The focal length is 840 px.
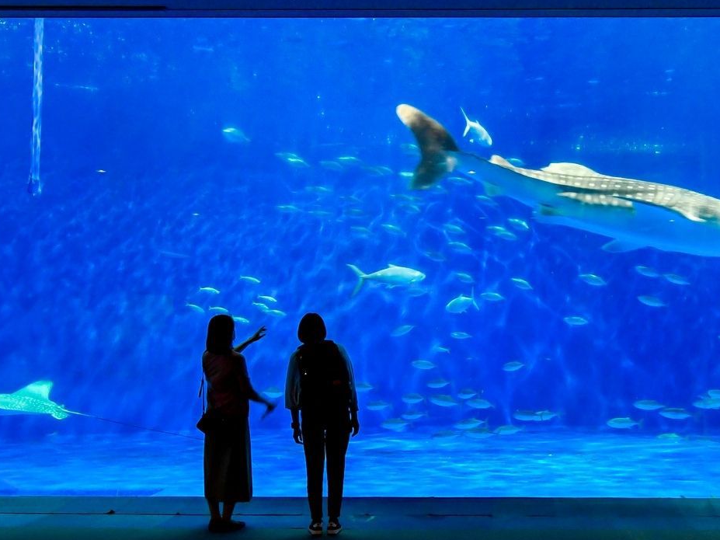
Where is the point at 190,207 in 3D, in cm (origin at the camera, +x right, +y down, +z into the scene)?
(-453, -174, 2340)

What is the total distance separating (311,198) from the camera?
24.1 meters

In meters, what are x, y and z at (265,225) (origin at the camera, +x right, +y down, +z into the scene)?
(-2.47, -1.20, 22.74)

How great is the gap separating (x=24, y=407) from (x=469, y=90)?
15.7 m

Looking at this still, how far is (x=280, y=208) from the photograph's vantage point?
22.6 metres

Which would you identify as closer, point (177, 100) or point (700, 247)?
point (700, 247)

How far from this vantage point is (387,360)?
21245 millimetres

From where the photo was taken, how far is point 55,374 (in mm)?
21432

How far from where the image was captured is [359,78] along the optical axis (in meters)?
24.8

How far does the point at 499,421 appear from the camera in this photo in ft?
63.4

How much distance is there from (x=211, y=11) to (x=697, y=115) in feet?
67.4

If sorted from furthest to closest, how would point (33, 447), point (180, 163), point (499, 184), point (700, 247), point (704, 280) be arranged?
point (180, 163), point (704, 280), point (33, 447), point (700, 247), point (499, 184)

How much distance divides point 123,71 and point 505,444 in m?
15.6

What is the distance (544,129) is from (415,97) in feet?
14.8

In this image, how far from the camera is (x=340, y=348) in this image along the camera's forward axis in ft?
14.4

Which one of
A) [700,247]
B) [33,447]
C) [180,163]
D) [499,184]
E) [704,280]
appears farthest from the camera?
[180,163]

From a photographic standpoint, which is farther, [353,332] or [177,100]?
[177,100]

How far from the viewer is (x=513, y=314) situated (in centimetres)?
2019

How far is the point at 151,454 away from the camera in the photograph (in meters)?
15.0

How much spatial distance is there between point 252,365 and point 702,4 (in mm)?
17229

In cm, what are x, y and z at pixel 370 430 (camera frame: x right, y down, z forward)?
(28, 340, 1817)

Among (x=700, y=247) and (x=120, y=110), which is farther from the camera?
(x=120, y=110)

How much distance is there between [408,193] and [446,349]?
4.43 meters
